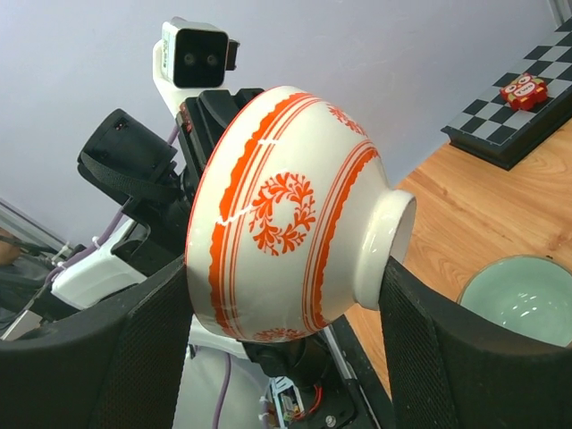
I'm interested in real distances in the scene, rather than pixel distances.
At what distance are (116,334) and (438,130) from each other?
79.5 centimetres

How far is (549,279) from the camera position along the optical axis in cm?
37.0

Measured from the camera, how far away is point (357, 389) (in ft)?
1.656

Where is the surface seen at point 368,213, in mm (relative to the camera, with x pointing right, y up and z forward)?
(29, 0, 133)

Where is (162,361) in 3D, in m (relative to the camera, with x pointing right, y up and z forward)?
(-0.033, -0.039, 0.104)

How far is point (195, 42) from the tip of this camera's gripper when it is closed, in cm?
19.9

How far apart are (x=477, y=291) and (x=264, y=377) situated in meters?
0.383

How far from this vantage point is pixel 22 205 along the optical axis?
0.685 m

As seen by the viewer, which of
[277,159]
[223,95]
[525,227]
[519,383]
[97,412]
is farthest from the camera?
[525,227]

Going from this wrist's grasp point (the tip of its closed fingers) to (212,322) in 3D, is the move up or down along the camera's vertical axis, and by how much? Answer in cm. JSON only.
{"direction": "down", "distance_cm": 1.9}

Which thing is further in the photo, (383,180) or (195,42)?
(195,42)

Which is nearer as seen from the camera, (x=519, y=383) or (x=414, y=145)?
(x=519, y=383)

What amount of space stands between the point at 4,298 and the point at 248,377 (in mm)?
915

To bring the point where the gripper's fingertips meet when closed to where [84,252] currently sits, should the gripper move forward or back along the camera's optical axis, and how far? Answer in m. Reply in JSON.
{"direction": "forward", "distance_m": 0.314}

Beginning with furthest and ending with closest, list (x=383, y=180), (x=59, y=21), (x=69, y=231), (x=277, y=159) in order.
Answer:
(x=69, y=231) > (x=59, y=21) > (x=383, y=180) > (x=277, y=159)

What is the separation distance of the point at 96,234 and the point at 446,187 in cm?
64.1

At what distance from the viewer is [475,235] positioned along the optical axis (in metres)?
0.542

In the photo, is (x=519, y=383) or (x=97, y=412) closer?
(x=519, y=383)

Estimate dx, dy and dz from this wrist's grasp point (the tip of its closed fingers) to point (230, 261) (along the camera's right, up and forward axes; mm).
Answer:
(-19, 4, -27)

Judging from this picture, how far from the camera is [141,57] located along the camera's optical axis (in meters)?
0.619

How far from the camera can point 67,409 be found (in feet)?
0.214

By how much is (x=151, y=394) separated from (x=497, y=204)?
0.573 meters

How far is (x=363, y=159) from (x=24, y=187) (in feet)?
2.345

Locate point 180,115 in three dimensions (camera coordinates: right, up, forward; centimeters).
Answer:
(-7.3, 6.9, 27.3)

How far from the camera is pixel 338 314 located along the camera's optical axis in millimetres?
144

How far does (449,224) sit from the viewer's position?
0.588 meters

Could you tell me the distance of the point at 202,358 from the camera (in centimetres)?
78.1
